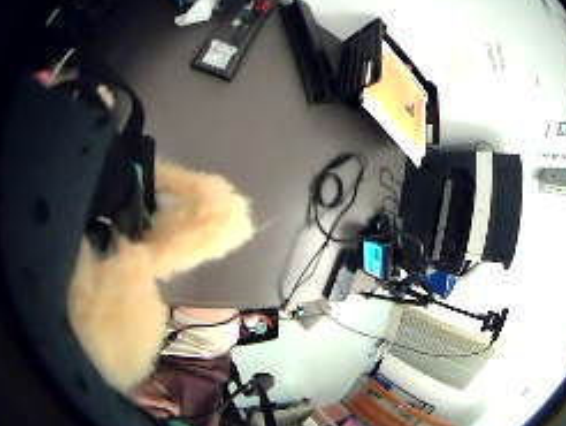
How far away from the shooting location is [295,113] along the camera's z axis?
328 mm

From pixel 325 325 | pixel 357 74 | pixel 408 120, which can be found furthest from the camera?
pixel 325 325

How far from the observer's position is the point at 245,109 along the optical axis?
289 mm

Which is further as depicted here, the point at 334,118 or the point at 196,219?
the point at 334,118

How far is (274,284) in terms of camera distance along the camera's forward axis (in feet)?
1.255

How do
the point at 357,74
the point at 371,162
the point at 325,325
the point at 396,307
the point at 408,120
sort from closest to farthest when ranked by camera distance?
1. the point at 357,74
2. the point at 408,120
3. the point at 371,162
4. the point at 325,325
5. the point at 396,307

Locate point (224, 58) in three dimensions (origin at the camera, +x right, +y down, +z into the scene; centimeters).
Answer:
(-11.7, -26.5, 22.8)

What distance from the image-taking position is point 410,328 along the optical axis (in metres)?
1.790

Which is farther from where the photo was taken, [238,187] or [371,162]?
[371,162]

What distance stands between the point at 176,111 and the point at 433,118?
2.283ft

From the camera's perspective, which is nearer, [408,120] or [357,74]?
[357,74]

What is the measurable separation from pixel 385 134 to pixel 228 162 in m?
0.472

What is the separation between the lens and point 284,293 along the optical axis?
397mm

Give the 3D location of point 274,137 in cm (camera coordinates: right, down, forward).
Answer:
(-1.9, -14.9, 32.3)

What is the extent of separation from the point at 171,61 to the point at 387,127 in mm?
467

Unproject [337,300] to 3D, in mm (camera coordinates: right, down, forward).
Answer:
(142, 250, 451)

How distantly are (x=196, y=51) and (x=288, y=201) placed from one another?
357mm

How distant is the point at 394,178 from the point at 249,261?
20.19 inches

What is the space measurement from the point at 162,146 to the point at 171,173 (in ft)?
0.163

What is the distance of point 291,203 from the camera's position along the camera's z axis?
36.4cm

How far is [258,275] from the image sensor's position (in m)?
0.363

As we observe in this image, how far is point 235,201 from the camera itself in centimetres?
31.8

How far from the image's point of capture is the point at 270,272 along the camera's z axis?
373 mm
